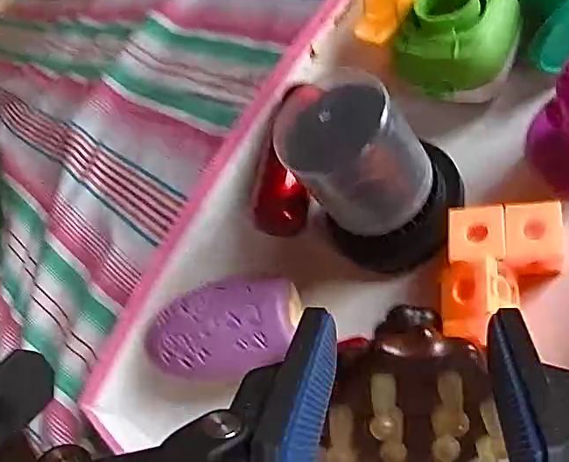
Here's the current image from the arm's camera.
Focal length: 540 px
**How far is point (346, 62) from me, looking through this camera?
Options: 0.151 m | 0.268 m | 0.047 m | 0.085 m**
0.268 m

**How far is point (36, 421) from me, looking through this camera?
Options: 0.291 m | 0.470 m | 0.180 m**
0.291 m

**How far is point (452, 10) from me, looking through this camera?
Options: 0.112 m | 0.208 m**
0.208 m

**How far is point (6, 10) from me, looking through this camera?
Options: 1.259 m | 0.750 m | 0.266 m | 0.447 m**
0.750 m

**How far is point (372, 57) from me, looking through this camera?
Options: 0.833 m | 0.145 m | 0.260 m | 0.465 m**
0.260 m

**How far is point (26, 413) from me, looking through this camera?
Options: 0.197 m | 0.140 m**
0.140 m

